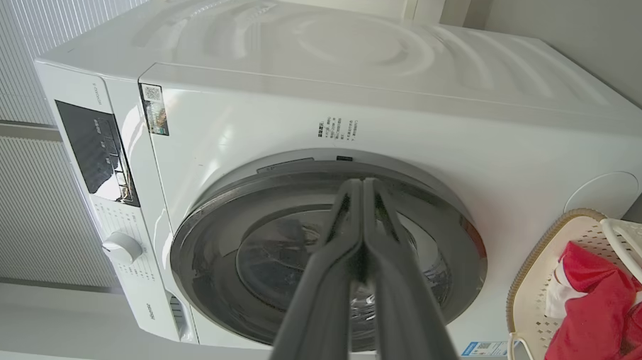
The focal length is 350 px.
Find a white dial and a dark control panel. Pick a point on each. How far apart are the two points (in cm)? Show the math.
White dial: pixel (121, 247), depth: about 47.9 cm
Dark control panel: pixel (93, 151), depth: about 42.2 cm
Difference across the image: about 13.9 cm
Depth difference = 47.9 - 42.2 = 5.7 cm
Total distance = sqrt(difference across the image^2 + depth difference^2) = sqrt(13.9^2 + 5.7^2) = 15.0 cm
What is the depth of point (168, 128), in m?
0.398
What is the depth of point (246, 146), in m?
0.412
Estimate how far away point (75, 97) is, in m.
0.386
